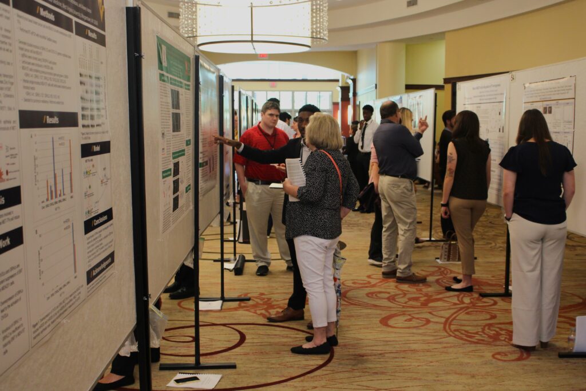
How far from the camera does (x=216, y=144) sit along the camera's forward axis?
416cm

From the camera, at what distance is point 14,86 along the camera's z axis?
101cm

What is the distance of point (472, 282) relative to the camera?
560cm

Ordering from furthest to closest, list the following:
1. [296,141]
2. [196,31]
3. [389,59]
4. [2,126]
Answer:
[389,59]
[196,31]
[296,141]
[2,126]

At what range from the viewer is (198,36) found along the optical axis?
225 inches

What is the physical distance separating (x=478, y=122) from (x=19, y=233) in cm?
450

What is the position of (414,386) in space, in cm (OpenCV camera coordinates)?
(69, 108, 335)

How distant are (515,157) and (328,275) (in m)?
1.42

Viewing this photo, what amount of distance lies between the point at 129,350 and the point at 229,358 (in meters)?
0.89

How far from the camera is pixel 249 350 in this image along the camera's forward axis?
391 cm

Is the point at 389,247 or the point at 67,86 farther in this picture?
the point at 389,247

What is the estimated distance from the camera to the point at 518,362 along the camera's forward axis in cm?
372

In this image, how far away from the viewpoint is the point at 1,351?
1.00 metres

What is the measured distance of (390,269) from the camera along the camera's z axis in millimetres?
5910

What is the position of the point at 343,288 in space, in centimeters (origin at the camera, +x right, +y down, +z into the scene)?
(47, 86, 550)

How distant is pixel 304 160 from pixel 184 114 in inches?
62.0

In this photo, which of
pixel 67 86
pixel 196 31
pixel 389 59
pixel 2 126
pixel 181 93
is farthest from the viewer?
pixel 389 59

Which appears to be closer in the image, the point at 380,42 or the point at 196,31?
the point at 196,31

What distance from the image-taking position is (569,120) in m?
4.05

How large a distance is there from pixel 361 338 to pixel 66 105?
3.30 metres

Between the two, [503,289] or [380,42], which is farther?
[380,42]

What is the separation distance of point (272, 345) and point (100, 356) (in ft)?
8.43

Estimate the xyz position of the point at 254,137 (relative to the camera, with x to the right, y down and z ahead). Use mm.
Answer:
(-362, -542, 5535)
